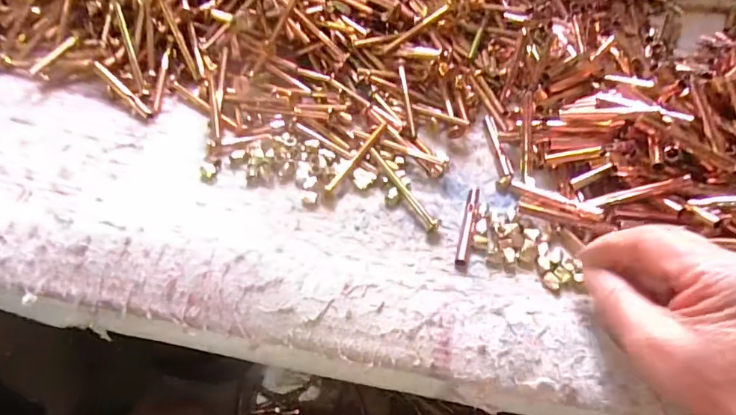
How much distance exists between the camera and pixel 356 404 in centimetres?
70.2

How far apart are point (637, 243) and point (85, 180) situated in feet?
1.01

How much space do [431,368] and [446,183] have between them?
0.13m

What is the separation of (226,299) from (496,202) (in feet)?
0.59

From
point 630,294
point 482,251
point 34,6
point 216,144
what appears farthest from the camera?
point 34,6

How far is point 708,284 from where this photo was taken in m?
0.19

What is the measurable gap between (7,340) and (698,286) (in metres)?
0.56

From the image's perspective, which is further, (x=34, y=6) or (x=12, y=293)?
(x=34, y=6)

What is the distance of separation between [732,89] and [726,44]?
19.5cm

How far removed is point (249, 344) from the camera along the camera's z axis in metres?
0.24

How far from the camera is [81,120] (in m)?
0.32

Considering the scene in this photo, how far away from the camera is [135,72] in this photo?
1.111ft

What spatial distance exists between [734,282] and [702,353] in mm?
31

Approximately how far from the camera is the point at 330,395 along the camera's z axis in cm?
70.7

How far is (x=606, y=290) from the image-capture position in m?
0.24

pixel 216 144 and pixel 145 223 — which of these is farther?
pixel 216 144

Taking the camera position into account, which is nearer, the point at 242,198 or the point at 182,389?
the point at 242,198

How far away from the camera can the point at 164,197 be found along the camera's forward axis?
0.28 m

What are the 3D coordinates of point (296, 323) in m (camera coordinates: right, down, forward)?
(-0.037, 0.059, 0.240)

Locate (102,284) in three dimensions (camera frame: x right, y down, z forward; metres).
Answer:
(-0.141, 0.041, 0.248)

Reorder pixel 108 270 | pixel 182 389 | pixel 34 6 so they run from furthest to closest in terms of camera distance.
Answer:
pixel 182 389
pixel 34 6
pixel 108 270

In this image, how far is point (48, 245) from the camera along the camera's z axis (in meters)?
0.25

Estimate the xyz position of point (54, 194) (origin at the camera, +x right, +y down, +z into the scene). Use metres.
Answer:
(-0.182, -0.008, 0.273)
